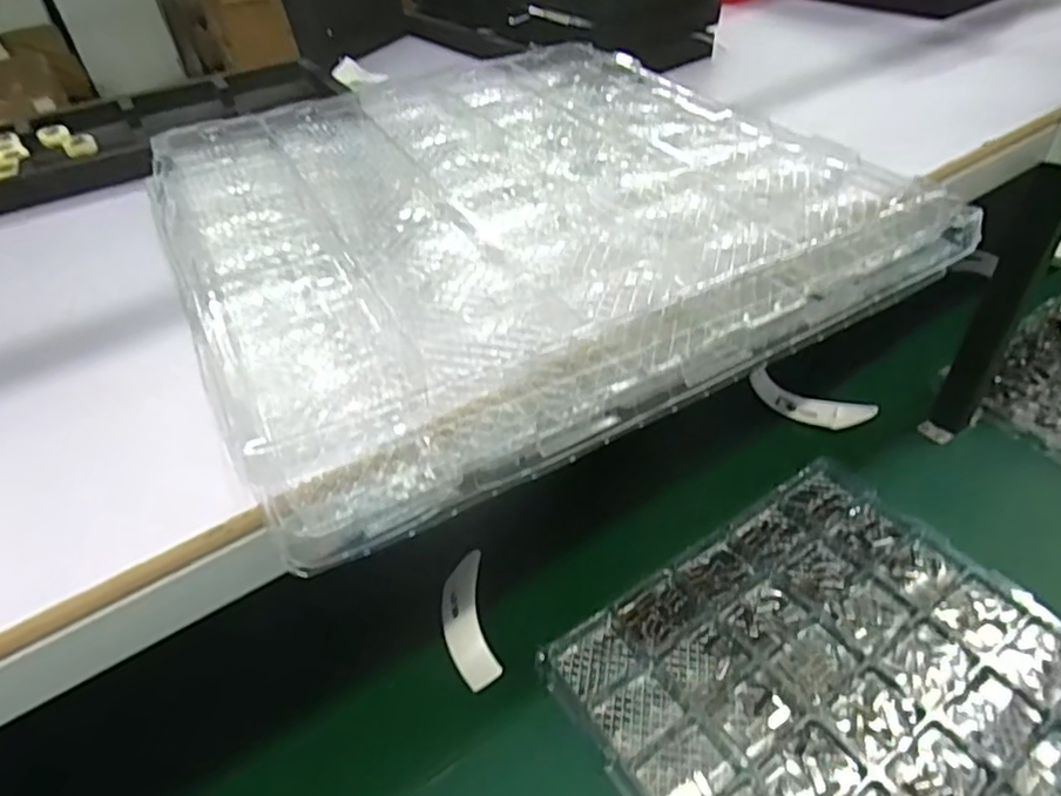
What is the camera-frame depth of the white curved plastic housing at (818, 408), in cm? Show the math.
Edge pixels: (749, 376), (874, 417)
Physical size across the line of sight ~ 20.2 cm
Apparent size = sqrt((874 - 749)**2 + (417 - 376)**2) = 132 px
Focal length ~ 670 px
Distance from the camera = focal length * physical size / apparent size = 670 * 20.2 / 132 = 102.5 cm
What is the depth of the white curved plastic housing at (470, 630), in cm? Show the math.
Edge pixels: (457, 564), (482, 690)
Physical size across the line of sight ~ 15.2 cm
Apparent size = sqrt((482 - 457)**2 + (690 - 564)**2) = 128 px
Distance from the camera = focal length * physical size / apparent size = 670 * 15.2 / 128 = 79.6 cm
